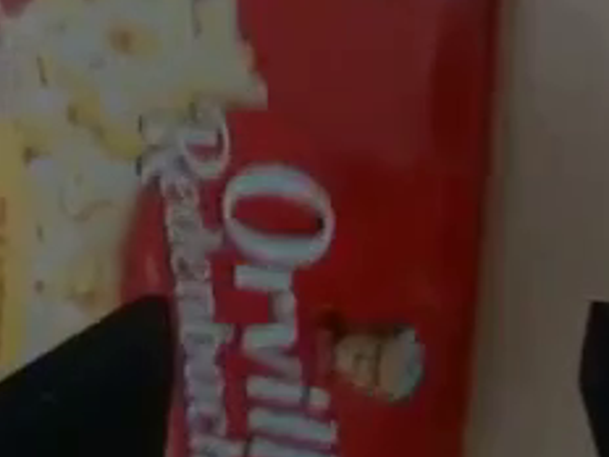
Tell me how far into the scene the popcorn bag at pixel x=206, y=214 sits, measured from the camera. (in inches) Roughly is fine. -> 5 in
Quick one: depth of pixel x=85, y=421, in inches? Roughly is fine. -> 3 in
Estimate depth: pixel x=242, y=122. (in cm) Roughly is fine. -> 12 cm
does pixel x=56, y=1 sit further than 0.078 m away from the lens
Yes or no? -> Yes
